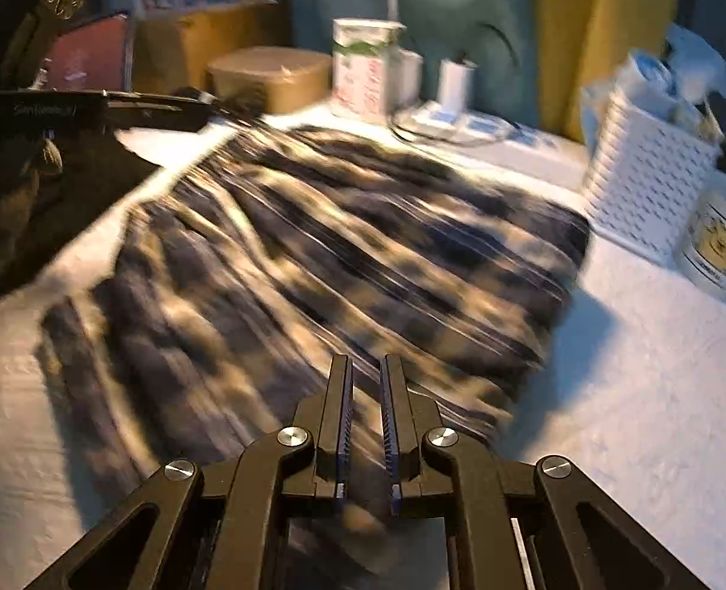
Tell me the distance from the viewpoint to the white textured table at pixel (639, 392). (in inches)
6.5 inches
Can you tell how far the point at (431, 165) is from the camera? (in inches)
7.9 inches
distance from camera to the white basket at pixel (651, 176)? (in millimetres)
204 millimetres
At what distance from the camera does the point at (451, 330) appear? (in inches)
6.7 inches
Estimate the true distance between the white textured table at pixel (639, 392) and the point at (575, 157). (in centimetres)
24.4 centimetres
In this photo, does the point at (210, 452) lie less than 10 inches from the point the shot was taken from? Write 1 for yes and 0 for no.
1
